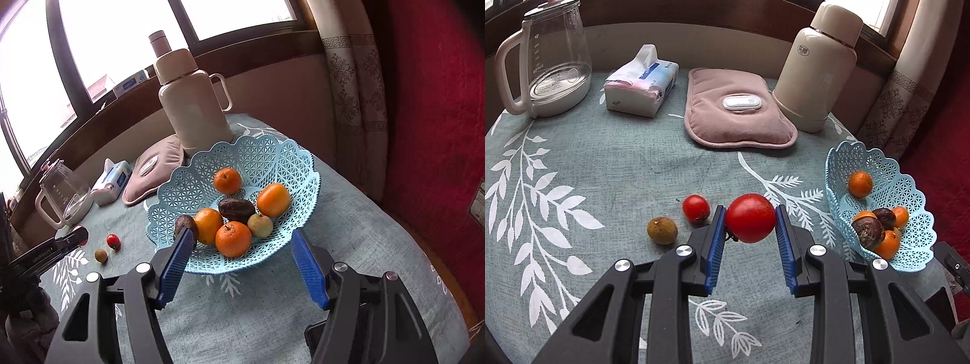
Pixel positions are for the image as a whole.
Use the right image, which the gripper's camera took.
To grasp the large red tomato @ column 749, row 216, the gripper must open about 0.029 m.
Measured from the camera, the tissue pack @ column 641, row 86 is 0.260 m away.
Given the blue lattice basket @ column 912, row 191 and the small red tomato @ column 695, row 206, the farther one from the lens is the blue lattice basket.
